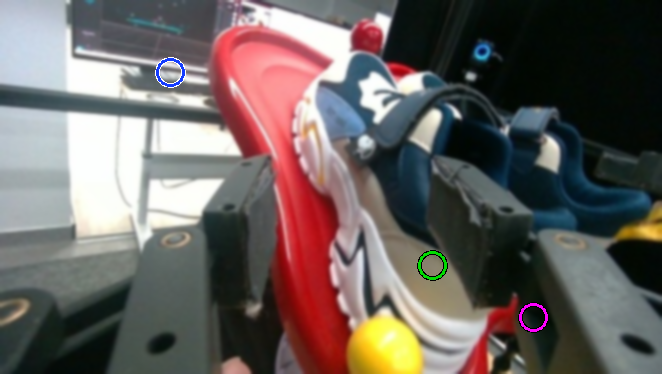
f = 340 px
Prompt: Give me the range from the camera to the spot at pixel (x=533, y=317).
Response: 72 mm

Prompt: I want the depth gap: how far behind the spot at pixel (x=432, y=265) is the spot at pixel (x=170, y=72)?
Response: 1315 mm

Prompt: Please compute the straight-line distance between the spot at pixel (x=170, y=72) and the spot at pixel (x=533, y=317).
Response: 1671 mm

